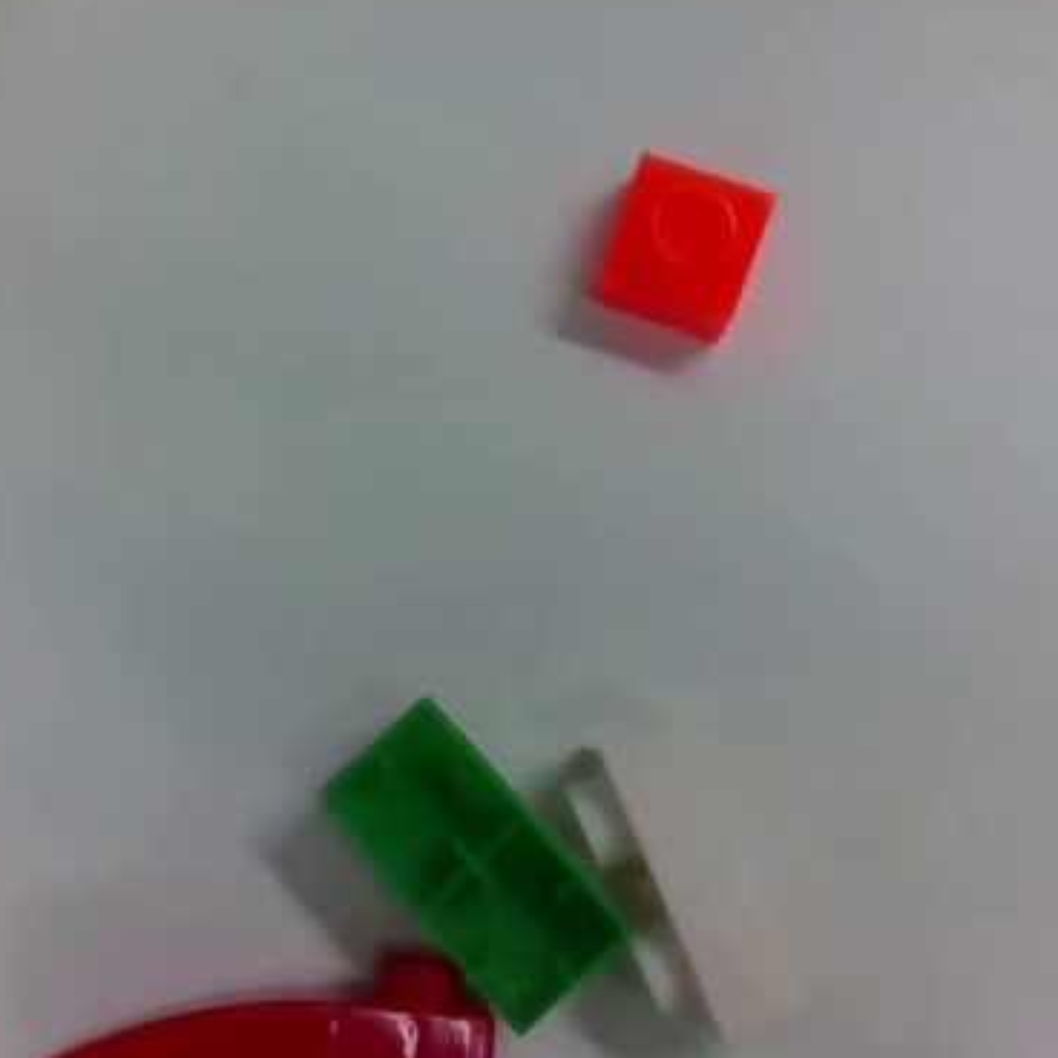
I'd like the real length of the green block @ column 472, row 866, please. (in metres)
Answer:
Estimated 0.032 m.
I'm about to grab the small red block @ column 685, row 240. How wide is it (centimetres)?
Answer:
Somewhere near 1.6 cm.
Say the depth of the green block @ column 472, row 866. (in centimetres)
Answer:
Roughly 18.2 cm from the viewpoint.
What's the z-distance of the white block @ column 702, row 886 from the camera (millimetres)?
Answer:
Looks like 177 mm.
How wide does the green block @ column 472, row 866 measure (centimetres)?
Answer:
My estimate is 1.7 cm.
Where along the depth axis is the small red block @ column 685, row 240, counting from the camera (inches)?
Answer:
Maybe 7.6 in.
